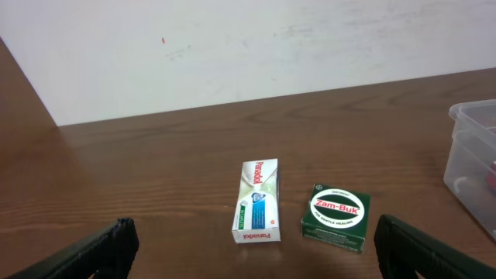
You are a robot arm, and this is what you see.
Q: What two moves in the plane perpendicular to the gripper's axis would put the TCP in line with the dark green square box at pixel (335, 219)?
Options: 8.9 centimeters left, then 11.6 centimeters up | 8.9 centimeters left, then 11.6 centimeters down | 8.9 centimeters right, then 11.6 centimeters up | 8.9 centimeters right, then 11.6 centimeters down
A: 8.9 centimeters right, then 11.6 centimeters down
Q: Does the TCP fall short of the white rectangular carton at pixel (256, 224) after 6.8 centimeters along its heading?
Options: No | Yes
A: Yes
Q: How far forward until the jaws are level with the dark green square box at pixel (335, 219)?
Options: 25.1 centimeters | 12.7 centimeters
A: 12.7 centimeters
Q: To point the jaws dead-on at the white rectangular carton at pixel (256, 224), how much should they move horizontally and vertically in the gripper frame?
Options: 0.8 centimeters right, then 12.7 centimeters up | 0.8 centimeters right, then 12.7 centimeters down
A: 0.8 centimeters right, then 12.7 centimeters down
